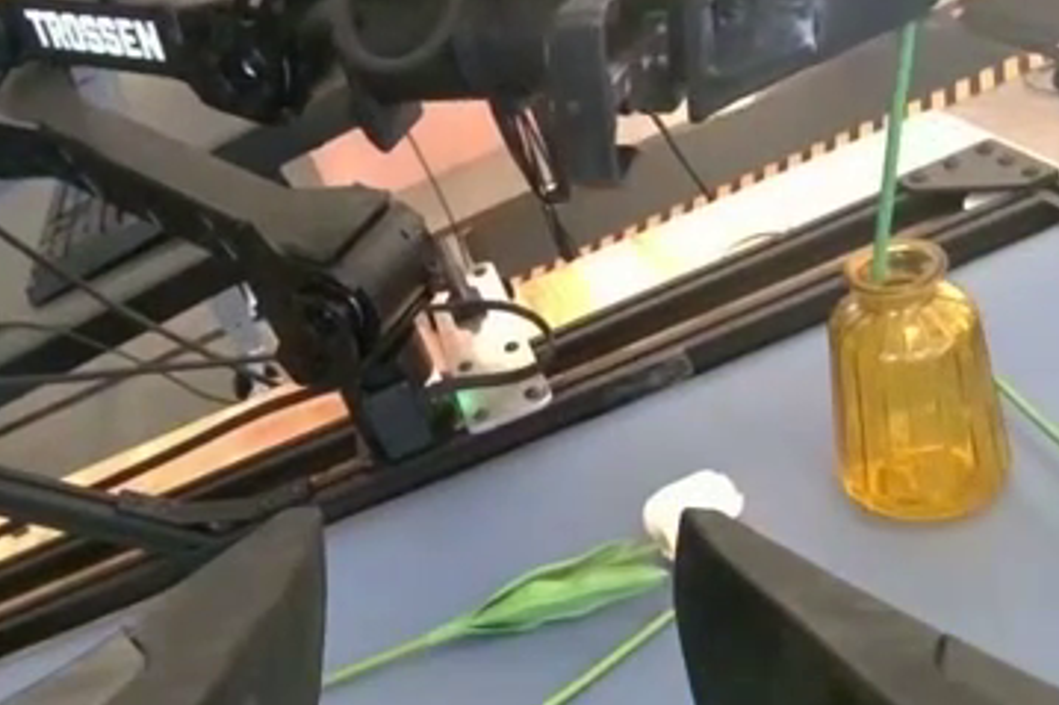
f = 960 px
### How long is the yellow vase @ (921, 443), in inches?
approx. 4.5 in

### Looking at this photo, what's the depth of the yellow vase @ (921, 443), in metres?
approx. 0.376 m

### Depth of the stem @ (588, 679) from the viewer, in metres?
approx. 0.396 m

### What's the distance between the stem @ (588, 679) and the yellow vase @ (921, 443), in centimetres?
approx. 16.2 cm

